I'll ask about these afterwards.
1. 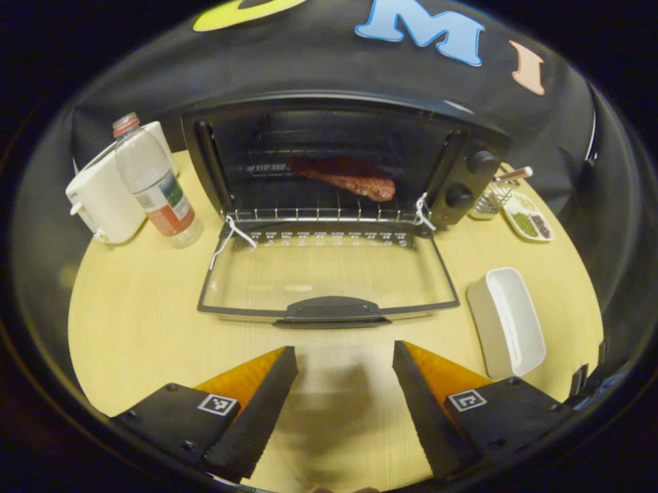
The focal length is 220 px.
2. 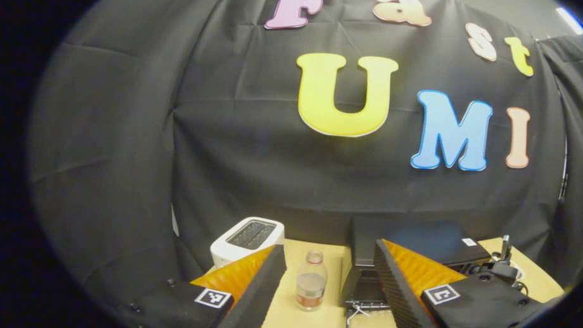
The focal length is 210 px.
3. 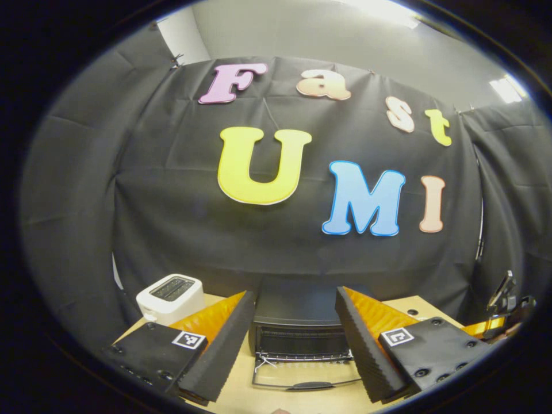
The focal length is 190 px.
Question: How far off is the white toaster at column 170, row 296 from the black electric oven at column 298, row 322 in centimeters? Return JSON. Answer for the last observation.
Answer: {"result_cm": 33.9}

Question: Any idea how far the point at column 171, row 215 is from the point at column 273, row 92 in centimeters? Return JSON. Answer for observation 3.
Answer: {"result_cm": 73.1}

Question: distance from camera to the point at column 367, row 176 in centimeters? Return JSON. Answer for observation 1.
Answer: {"result_cm": 23.5}

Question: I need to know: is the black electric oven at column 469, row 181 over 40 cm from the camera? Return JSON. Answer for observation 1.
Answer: {"result": false}

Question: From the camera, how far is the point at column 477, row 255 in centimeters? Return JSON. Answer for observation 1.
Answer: {"result_cm": 26.8}

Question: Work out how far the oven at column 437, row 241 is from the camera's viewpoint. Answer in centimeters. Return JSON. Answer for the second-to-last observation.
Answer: {"result_cm": 35.9}

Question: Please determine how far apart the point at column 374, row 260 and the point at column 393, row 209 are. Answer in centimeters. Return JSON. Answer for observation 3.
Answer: {"result_cm": 25.7}

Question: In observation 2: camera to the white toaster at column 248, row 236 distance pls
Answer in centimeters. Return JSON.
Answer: {"result_cm": 47.2}

